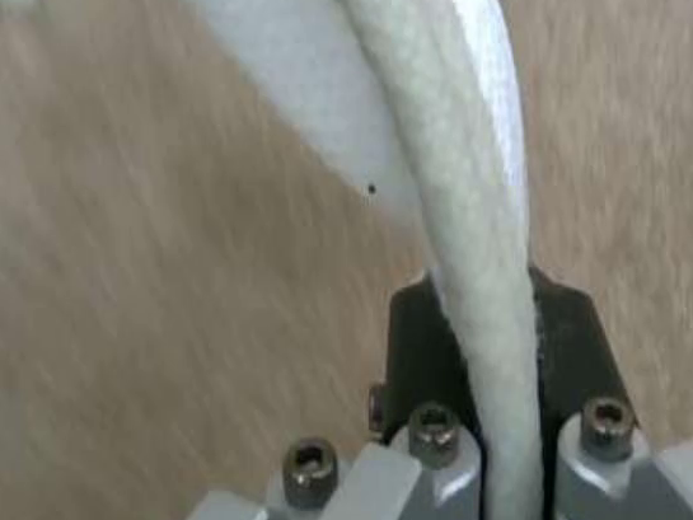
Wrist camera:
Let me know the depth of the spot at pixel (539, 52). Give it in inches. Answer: 12 in
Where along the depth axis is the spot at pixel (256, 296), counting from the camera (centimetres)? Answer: 24 cm
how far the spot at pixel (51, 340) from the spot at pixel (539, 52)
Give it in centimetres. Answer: 24 cm
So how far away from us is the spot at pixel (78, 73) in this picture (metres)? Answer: 0.25 m
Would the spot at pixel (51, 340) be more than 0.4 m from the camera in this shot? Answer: no
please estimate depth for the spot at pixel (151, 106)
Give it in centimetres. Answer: 26 cm
